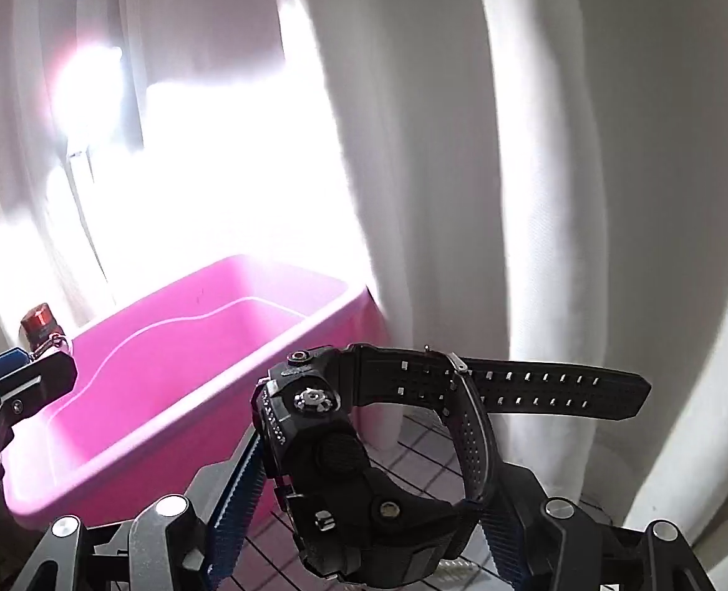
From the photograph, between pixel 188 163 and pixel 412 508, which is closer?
pixel 412 508

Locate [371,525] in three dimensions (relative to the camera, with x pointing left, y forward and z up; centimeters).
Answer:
(-0.2, 6.7, -4.5)

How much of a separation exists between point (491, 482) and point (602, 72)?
0.725 feet

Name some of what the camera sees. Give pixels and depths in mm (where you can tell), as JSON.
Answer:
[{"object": "silver chain", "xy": [458, 567]}, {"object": "black wristwatch", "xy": [351, 479], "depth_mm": 76}]

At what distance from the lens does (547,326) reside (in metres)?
0.219

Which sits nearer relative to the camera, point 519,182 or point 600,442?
point 519,182

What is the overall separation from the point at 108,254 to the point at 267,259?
0.344m

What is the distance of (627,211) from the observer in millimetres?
191

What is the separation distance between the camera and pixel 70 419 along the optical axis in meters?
0.334

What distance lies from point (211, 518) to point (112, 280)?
0.655 meters

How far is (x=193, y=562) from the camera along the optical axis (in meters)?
0.057

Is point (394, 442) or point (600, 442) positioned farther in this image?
point (394, 442)

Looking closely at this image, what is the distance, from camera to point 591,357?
0.203m

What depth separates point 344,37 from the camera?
23.4cm

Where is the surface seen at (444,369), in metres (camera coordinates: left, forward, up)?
(-0.024, 0.112, -0.022)

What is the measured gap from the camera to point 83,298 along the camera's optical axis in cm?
56.8

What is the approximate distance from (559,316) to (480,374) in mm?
119

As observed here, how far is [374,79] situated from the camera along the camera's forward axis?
10.07 inches
